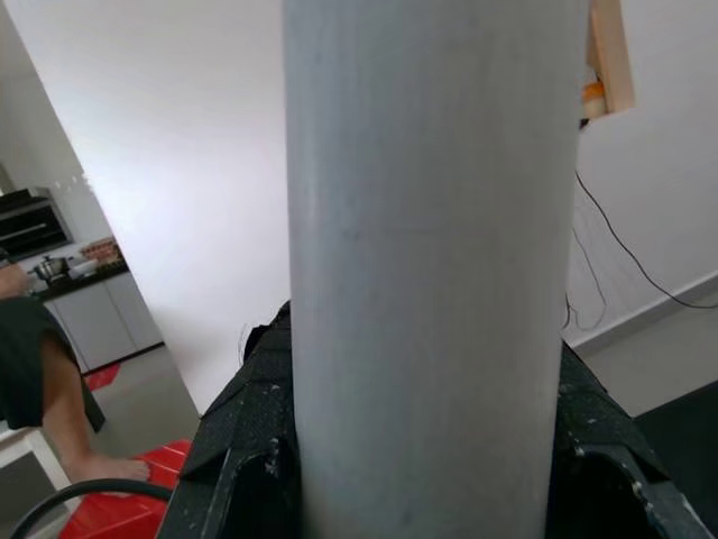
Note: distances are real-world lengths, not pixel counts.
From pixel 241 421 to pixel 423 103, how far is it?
0.159 ft

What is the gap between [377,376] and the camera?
0.178 ft

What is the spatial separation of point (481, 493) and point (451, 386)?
1.5 centimetres

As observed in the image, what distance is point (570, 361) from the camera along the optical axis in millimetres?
75

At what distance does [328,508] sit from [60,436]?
3.987 ft

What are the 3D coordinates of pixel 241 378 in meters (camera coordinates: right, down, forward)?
(-0.019, 0.018, 0.071)

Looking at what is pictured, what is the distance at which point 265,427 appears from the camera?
0.202 ft

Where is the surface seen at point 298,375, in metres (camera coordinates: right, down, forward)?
(-0.008, 0.015, 0.061)

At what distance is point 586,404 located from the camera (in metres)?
0.066

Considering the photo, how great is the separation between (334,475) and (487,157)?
0.044m

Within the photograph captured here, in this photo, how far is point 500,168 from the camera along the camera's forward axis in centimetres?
5.7

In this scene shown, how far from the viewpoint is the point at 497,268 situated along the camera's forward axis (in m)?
0.055

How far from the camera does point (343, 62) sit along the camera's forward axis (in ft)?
0.189

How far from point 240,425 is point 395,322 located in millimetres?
27

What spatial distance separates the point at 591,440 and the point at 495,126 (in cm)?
4.3

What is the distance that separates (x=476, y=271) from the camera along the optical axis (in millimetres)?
54

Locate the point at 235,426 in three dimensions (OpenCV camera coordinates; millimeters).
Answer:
(-17, 22, 63)

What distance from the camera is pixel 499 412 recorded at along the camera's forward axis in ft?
0.181
